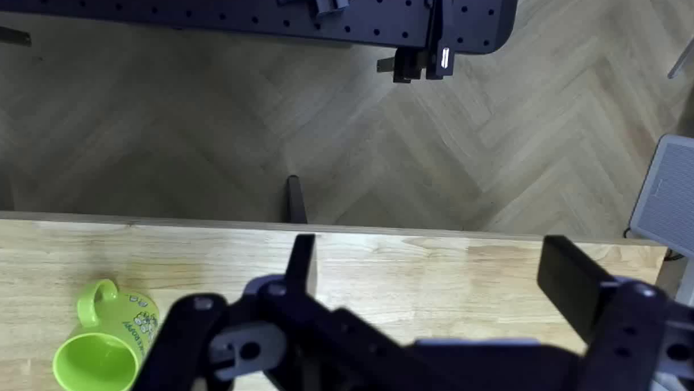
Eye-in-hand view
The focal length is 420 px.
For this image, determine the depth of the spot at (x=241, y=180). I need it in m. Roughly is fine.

Approx. 1.22 m.

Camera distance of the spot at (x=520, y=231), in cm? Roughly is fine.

Approx. 143 cm.

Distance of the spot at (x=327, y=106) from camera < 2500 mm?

Yes.

